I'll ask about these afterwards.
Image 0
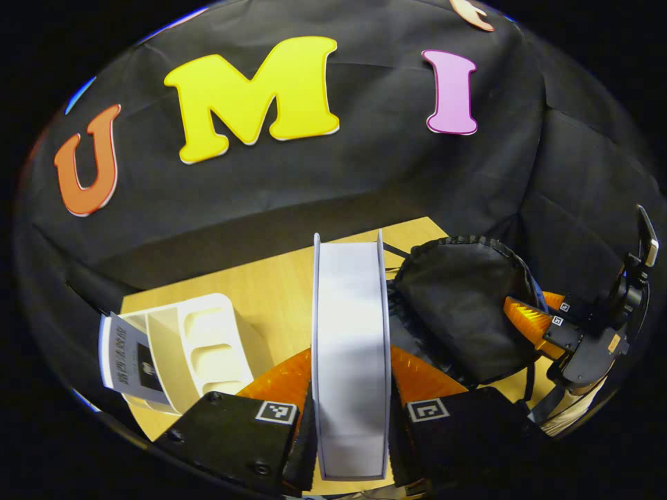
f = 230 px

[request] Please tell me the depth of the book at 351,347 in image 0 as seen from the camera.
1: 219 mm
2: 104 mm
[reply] 2
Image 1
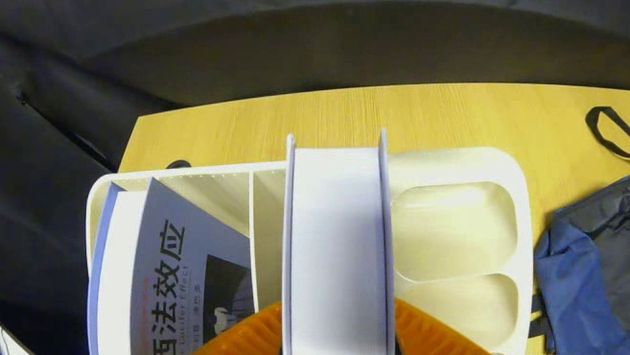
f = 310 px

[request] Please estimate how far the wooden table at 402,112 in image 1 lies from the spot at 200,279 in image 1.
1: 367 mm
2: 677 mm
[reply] 1
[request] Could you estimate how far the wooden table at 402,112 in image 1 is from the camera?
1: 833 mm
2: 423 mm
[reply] 2
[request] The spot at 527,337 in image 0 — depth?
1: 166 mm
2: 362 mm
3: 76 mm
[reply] 1
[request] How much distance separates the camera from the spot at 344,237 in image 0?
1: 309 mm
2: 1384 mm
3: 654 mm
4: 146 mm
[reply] 3
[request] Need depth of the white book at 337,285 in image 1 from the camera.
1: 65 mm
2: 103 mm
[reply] 2
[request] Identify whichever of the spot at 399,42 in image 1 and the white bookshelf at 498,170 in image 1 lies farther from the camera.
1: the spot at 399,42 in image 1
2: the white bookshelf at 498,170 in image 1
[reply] 1
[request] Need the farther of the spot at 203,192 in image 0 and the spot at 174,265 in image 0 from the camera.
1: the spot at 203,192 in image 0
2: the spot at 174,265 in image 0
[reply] 2
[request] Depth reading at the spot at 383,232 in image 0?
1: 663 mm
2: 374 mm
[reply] 1
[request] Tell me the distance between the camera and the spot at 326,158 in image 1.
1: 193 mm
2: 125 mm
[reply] 2
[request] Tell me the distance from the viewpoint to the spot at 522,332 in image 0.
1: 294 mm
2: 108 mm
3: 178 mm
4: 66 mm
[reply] 3
